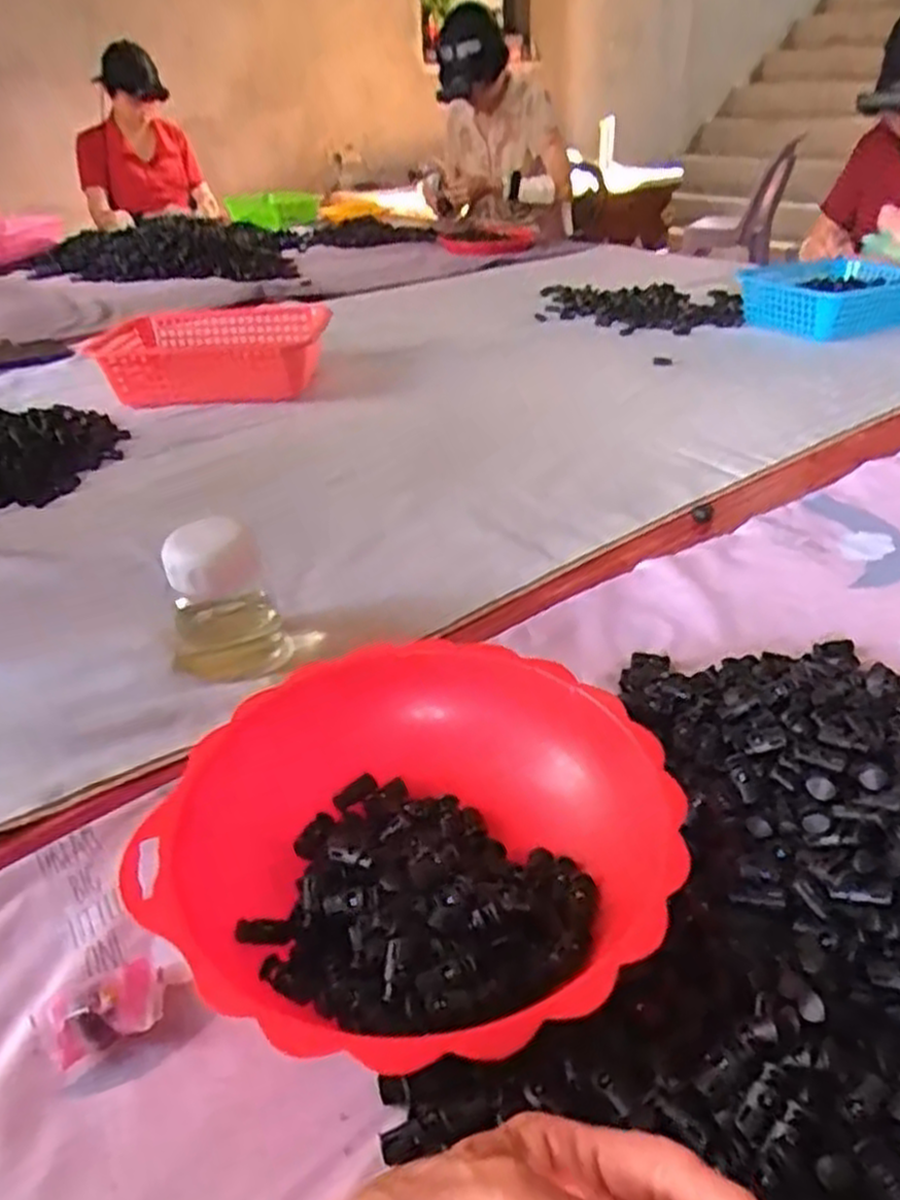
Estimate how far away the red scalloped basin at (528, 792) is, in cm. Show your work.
Edge pixels: (121, 856), (690, 856)
Actual size ≈ 28.1 cm
Apparent size = 690 - 121 = 569 px
Focal length ≈ 800 px
Depth = focal length · actual size / apparent size = 800 · 28.1 / 569 = 39.5 cm
